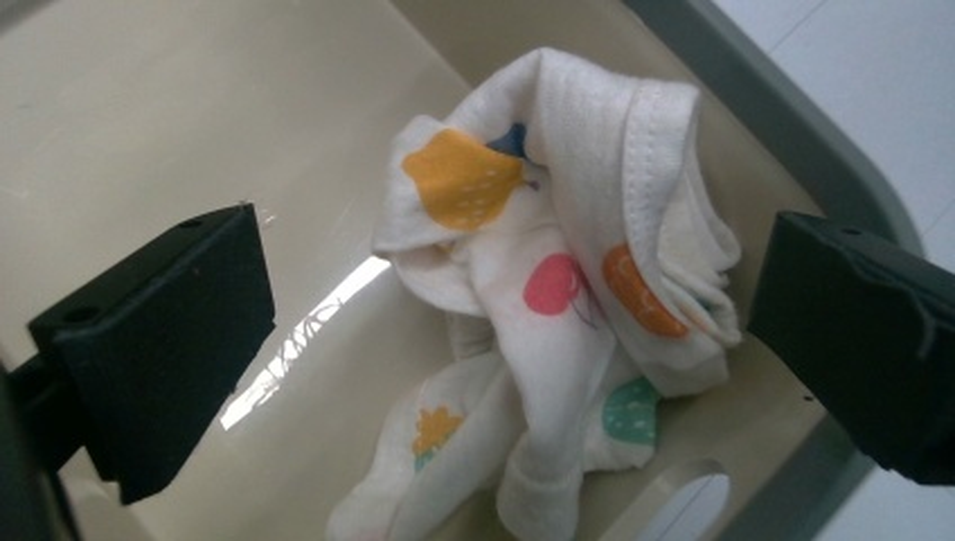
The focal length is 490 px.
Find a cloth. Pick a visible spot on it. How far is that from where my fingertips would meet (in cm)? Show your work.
Where the fingertips would meet: at (499, 249), depth ≈ 10.8 cm
Cloth: at (552, 231), depth ≈ 11.8 cm
Ahead = object depth - fingertip depth = 11.8 - 10.8 = 1.0 cm
Right of the fingertips ≈ 1.3 cm
Down from the fingertips ≈ -0.5 cm
Straight-line distance = √(ahead² + right² + down²) = √(1.0² + 1.3² + (-0.5)²) = 1.7 cm
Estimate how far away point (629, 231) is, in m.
0.09
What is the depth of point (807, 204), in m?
0.10
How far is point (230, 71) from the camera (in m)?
0.17
